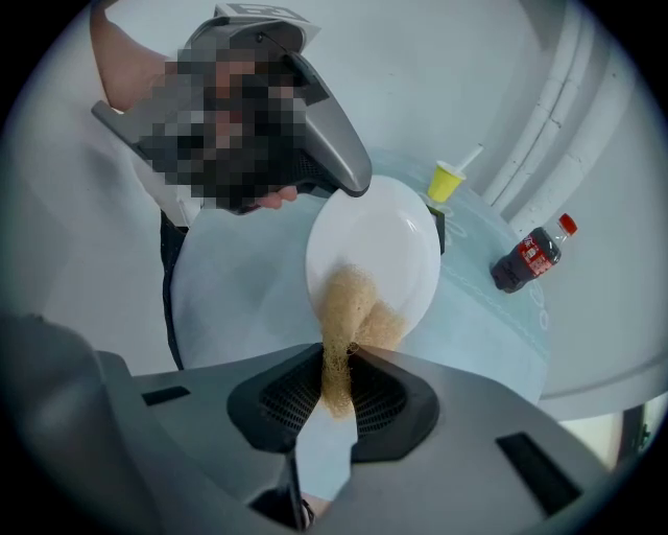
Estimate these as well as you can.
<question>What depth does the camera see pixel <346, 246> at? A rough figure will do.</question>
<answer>approx. 4 inches</answer>
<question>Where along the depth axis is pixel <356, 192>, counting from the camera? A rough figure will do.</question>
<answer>approx. 4 inches</answer>
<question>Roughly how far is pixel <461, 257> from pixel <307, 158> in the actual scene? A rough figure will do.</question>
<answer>approx. 11 inches</answer>
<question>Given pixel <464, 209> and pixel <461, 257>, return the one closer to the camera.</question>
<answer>pixel <461, 257></answer>
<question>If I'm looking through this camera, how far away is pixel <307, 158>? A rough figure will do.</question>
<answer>approx. 3 inches</answer>
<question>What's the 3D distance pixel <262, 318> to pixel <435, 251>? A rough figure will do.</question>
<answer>approx. 7 inches</answer>
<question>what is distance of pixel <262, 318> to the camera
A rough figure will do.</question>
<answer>approx. 6 inches</answer>
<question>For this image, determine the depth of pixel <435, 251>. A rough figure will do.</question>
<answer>approx. 6 inches</answer>
